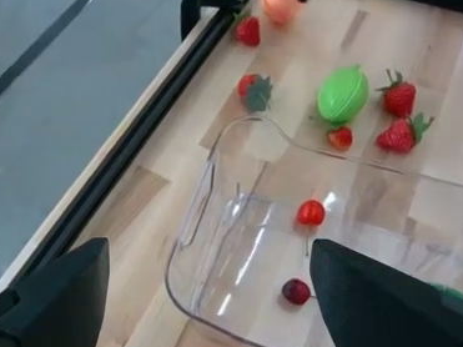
Q1. Camera's-eye view: which sideways move, right or left, would risk hitting the bright green toy fruit near x=343, y=87?
A1. Right.

Q2. To bring the cherry near x=297, y=293 within the gripper's grasp, should the gripper travel toward the camera image's left side?
A2. No.

